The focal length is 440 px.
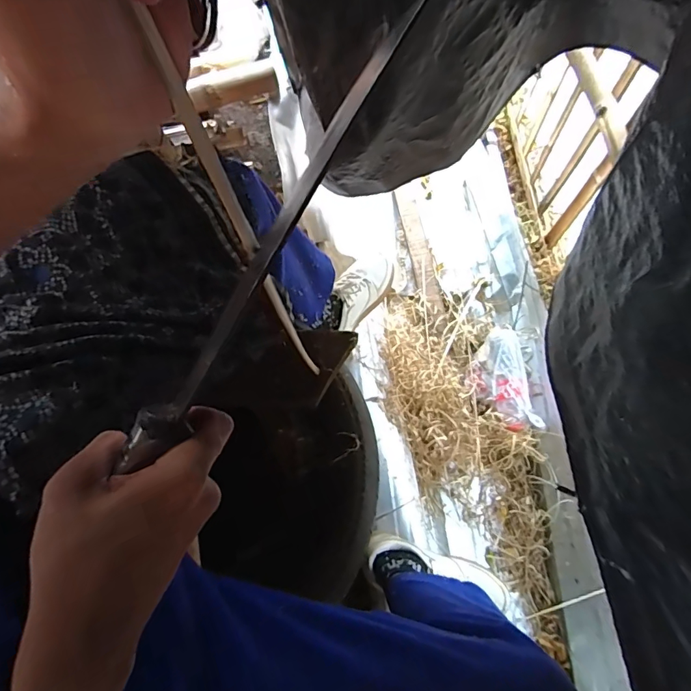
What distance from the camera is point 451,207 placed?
1188 millimetres

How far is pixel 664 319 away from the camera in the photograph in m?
0.370

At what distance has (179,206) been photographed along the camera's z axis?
0.431 m

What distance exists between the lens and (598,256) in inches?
17.96

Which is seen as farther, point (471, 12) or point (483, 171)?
point (483, 171)

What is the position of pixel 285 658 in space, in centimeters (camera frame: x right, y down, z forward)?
(-4.6, 24.4, 34.3)

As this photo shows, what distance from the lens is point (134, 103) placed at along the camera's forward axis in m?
0.138

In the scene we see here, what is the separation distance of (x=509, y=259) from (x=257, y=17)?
1.004 meters

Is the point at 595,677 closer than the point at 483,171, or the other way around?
the point at 595,677

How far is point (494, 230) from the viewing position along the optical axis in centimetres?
110.0

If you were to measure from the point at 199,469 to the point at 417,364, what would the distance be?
32.09 inches

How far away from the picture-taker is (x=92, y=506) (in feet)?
0.708

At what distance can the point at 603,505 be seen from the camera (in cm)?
49.1

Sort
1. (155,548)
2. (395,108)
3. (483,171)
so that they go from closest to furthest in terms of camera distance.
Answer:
(155,548) < (395,108) < (483,171)

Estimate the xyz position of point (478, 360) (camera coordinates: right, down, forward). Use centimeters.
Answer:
(30.8, 3.4, 101.8)

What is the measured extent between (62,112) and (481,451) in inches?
38.90

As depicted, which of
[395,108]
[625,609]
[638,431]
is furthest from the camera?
[395,108]

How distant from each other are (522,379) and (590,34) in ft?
2.088

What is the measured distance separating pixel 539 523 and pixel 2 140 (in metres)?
1.046

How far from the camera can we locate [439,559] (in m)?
0.788

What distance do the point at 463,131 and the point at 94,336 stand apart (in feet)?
2.198

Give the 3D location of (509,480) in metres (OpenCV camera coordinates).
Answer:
(0.363, 0.299, 0.975)

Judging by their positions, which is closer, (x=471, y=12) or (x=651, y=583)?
(x=651, y=583)
